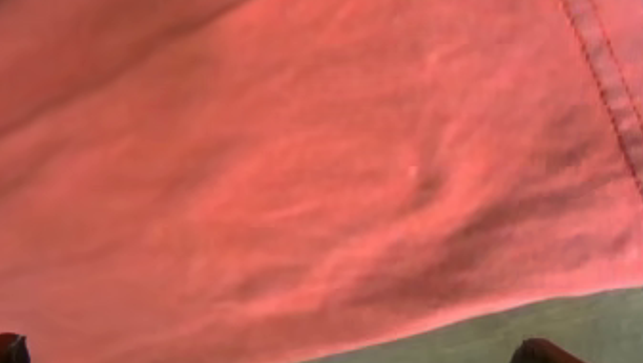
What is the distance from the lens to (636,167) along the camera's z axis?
195 millimetres

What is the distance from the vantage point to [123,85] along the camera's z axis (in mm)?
216

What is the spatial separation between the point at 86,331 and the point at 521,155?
0.208 metres

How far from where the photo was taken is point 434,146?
204mm

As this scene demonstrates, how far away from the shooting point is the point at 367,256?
232 mm

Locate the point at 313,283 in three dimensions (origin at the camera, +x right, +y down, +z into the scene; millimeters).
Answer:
(-4, 39, 243)

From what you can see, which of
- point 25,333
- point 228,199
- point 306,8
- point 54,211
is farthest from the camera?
point 25,333

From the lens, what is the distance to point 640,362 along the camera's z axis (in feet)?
0.758

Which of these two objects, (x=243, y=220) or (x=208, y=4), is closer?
(x=208, y=4)

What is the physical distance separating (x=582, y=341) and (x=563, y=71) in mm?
102

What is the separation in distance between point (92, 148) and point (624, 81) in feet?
0.599

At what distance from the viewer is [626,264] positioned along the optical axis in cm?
21.3

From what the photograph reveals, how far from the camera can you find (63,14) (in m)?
0.206

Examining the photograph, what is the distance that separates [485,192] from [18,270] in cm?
20.7

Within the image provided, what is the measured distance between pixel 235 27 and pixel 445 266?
11.1 centimetres

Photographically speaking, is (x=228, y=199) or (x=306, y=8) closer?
(x=306, y=8)

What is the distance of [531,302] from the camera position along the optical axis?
0.228 m

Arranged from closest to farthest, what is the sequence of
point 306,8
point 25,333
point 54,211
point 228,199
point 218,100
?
point 306,8
point 218,100
point 228,199
point 54,211
point 25,333

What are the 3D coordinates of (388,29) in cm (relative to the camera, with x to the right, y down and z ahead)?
(2.0, -4.6, 18.8)

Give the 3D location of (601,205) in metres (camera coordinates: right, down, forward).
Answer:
(0.088, 0.007, 0.204)

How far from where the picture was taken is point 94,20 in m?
0.205

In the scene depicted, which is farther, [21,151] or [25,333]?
[25,333]

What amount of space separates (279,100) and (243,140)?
0.021 metres
